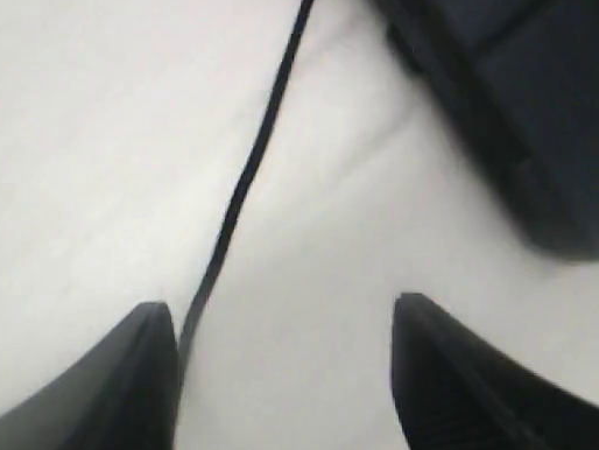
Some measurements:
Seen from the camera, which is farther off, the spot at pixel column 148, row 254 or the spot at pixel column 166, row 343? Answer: the spot at pixel column 148, row 254
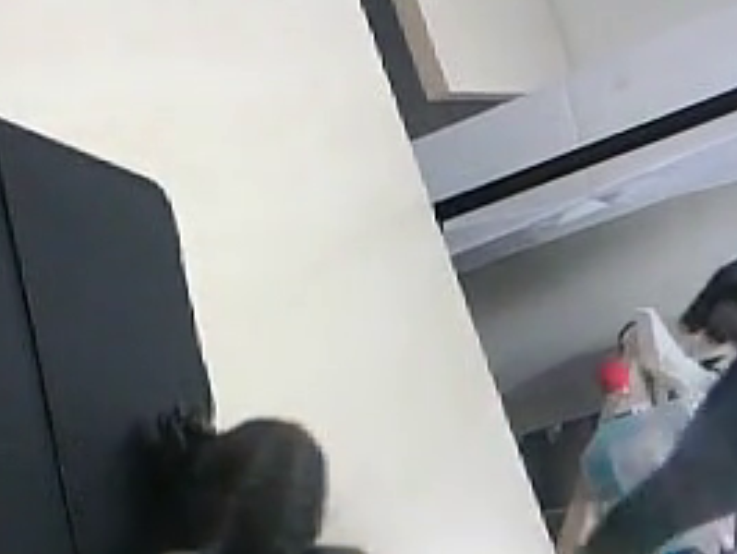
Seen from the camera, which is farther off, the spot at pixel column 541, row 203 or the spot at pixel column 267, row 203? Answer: the spot at pixel column 541, row 203
